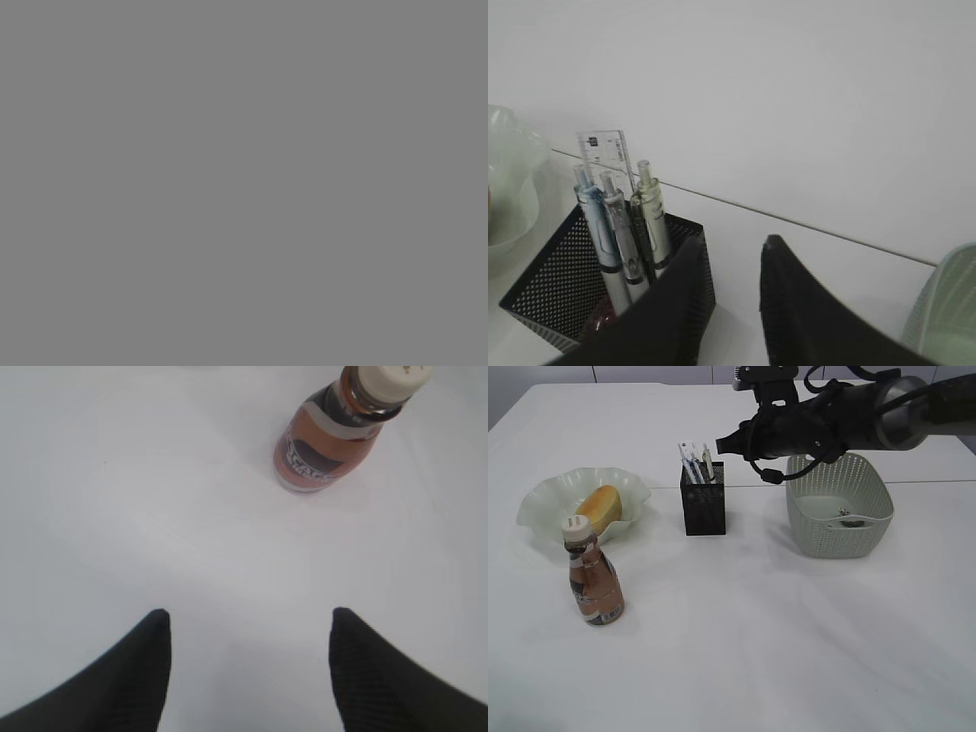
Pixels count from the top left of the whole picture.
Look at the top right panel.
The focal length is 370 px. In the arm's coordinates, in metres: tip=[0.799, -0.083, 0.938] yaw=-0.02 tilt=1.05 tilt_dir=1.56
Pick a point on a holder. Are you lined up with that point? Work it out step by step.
Holder: pixel (694, 256)
Going straight down, the gripper lands at: (731, 348)
Error right in the picture ≈ -0.009 m
Error up in the picture ≈ -0.011 m (as if seen from straight overhead; perspective puts the point's pixel above the landing spot)
Picture right, in the arm's axes = (cos(yaw), sin(yaw)) = (cos(-0.02), sin(-0.02)) = (1.000, -0.020)
Picture up, in the arm's axes = (-sin(yaw), cos(yaw)) = (0.020, 1.000)
Move = error right × picture right + error up × picture up = -0.009 × (1.000, -0.020) + (-0.011) × (0.020, 1.000) = (-0.009, -0.011) m
Goal = tip + move = (0.799, -0.083) + (-0.009, -0.011) = (0.790, -0.094) m
Length of the move = √((-0.009)² + (-0.011)²) = 0.014 m
Lined up (within 0.02 m)? 0.014 < 0.02, so yes
